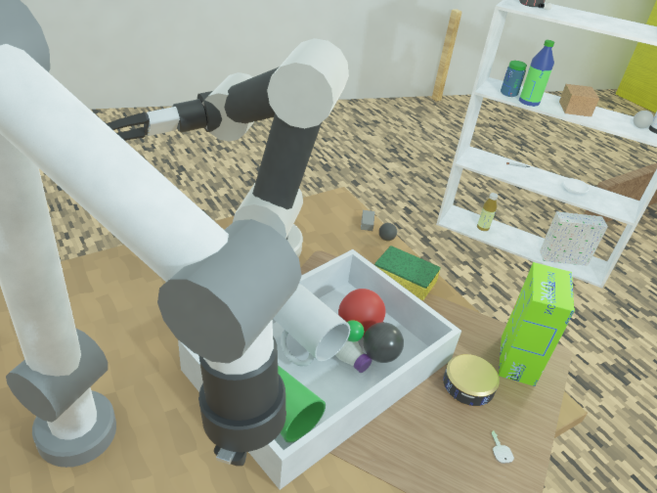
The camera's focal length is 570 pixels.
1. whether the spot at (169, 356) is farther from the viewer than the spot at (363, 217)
no
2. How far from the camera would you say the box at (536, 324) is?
approximately 89.8 centimeters
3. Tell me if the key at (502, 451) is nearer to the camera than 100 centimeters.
yes
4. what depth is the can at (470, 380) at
approximately 92.8 centimeters
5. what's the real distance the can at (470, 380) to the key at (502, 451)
approximately 11.5 centimeters
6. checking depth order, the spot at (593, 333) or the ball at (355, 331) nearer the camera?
the ball at (355, 331)
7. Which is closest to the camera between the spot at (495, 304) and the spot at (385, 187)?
the spot at (495, 304)
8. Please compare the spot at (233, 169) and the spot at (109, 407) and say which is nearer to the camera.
the spot at (109, 407)
